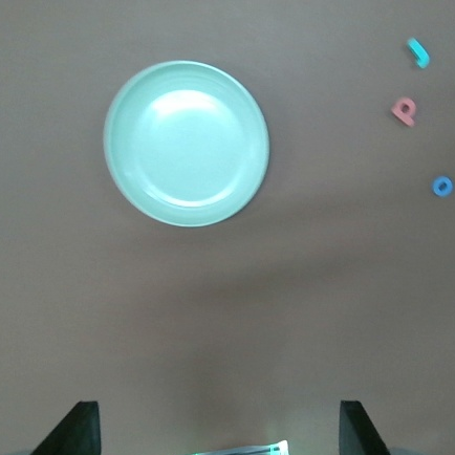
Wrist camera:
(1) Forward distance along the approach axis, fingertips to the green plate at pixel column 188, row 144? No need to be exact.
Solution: 36 centimeters.
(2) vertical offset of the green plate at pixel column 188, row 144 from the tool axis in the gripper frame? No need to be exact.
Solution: Up: 17 centimeters.
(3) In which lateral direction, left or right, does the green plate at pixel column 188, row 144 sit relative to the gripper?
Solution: Left.
